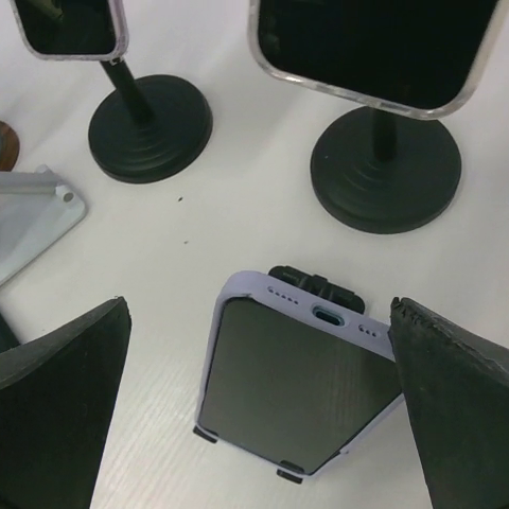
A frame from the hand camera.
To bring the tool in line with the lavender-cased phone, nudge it right.
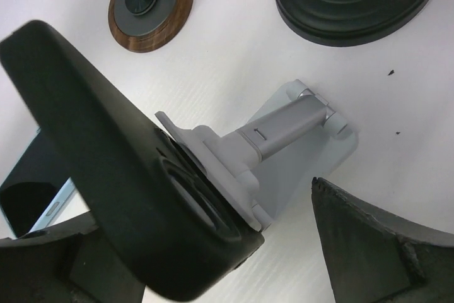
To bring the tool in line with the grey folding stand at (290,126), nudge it right.
